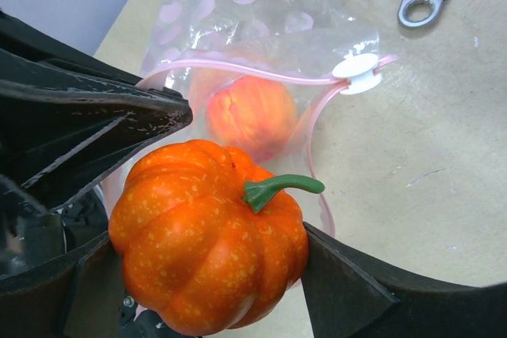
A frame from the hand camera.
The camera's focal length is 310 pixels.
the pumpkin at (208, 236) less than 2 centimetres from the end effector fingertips no
